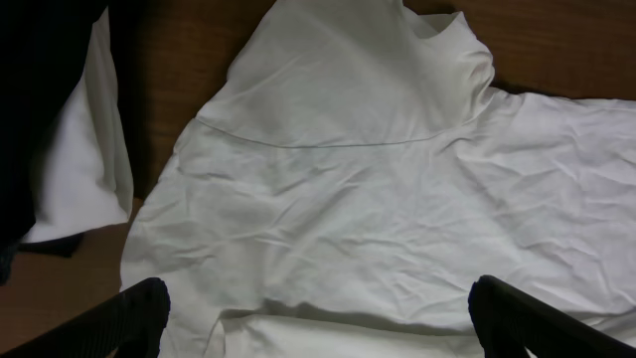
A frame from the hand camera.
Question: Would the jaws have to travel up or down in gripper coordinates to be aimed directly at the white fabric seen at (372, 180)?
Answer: Go down.

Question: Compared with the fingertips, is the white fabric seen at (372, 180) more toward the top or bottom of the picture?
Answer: The white fabric seen at (372, 180) is nearer the top of the picture than the fingertips.

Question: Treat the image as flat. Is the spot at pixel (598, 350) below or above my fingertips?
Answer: The spot at pixel (598, 350) appears below the fingertips in the image.

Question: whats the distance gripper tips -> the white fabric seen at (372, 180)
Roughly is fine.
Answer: Estimated at 16 cm.

